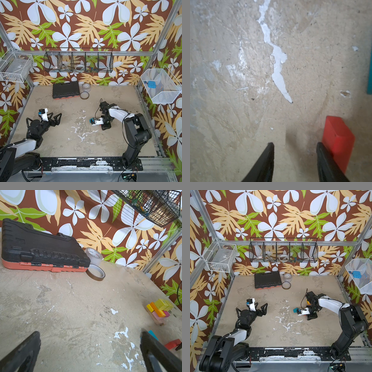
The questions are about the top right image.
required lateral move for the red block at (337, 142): right
